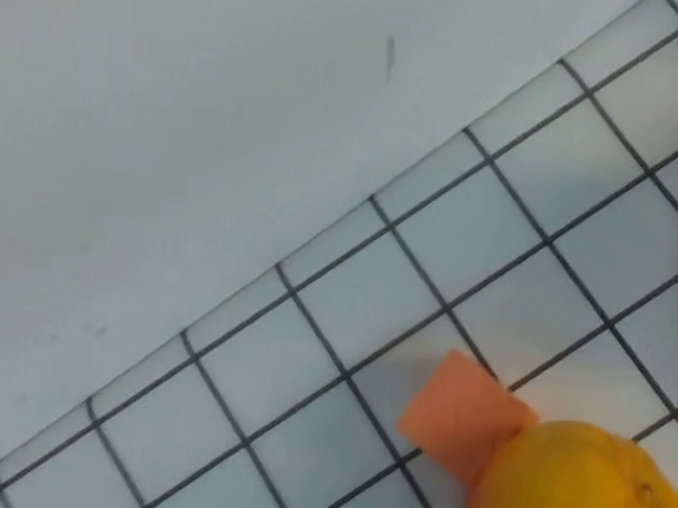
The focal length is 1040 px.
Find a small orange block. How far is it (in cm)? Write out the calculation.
Location: (464, 412)
Edge pixels: (432, 458), (498, 381)
Apparent size = sqrt((498 - 432)^2 + (458 - 381)^2) = 101 px
Physical size: about 3.8 cm
Depth = focal length * physical size / apparent size = 1040 * 3.8 / 101 = 39.1 cm
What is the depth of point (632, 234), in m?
0.42
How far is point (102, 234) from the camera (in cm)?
34.0
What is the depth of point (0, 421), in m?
0.41
